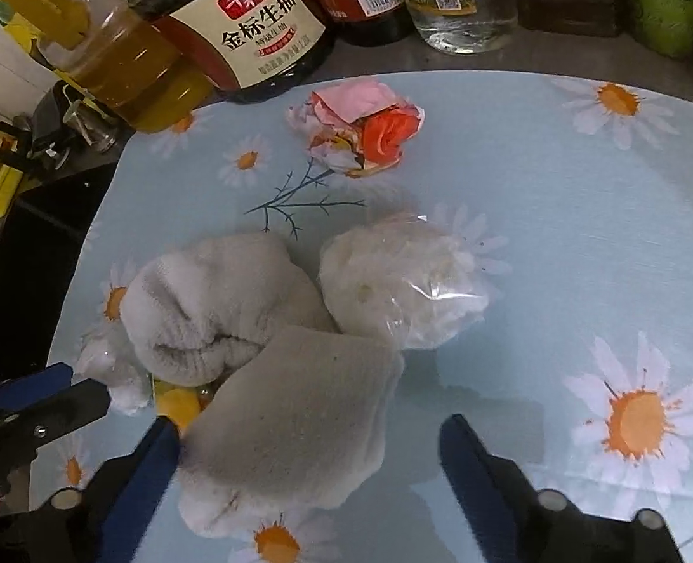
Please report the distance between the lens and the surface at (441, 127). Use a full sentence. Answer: The depth at the surface at (441, 127) is 7.3 inches.
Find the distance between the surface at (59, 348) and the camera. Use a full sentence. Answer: Measured from the camera, the surface at (59, 348) is 10.1 inches away.
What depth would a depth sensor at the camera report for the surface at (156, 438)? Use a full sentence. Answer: In camera coordinates, the surface at (156, 438) has a depth of 3.4 inches.
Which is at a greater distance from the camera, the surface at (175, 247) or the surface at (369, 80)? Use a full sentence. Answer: Between the surface at (175, 247) and the surface at (369, 80), the greater distance from the camera belongs to the surface at (175, 247).
